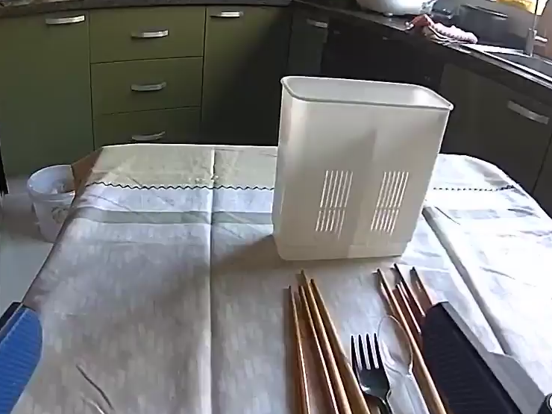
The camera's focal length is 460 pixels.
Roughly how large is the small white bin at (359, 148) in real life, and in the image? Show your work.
Real span ≈ 16.7 cm
Edge pixels: (354, 258), (367, 81)
Span in pixels = √((367 − 354)² + (258 − 81)²) = 177 px
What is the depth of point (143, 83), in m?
1.85
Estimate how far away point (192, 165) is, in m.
0.59
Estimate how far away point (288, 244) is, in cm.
41.5
